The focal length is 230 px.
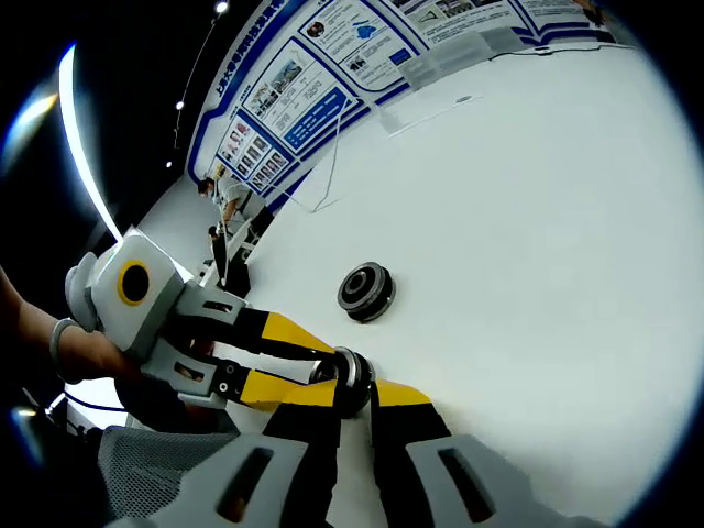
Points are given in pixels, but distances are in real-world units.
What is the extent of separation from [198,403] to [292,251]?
314 mm

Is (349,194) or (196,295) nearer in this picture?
(196,295)

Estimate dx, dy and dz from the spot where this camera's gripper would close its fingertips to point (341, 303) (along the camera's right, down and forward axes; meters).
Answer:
(-0.015, -0.039, 0.043)

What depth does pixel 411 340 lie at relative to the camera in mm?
131

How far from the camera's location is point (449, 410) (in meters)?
0.09

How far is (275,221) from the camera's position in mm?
712

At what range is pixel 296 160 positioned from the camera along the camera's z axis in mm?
2691

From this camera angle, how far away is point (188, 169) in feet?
11.04

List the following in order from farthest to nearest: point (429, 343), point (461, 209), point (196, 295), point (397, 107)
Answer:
point (397, 107), point (461, 209), point (196, 295), point (429, 343)

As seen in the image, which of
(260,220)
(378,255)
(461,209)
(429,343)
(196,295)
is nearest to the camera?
(429,343)

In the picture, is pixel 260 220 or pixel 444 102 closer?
pixel 444 102

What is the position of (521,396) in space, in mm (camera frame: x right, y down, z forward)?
(71, 54, 70)

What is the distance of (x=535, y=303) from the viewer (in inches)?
3.56

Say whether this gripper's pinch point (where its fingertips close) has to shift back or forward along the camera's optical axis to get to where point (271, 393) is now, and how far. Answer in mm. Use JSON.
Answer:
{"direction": "back", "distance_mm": 19}

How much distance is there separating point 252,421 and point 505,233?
0.883 feet

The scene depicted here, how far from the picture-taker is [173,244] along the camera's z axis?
337.1 cm

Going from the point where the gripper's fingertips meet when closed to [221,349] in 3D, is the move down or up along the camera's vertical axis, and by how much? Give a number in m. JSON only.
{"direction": "down", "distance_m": 0.084}

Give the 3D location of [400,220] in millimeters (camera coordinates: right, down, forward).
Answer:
(43, -50, 219)

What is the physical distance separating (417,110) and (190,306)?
621mm

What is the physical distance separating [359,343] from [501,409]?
0.10m

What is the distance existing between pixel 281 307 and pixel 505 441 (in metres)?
0.27

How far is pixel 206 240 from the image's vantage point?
12.382ft

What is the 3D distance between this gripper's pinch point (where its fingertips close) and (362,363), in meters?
0.009

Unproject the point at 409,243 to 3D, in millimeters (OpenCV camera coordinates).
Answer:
(44, -23, 188)

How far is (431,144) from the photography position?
0.29 meters

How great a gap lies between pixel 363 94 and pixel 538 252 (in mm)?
2346

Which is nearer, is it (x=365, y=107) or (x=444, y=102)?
(x=444, y=102)
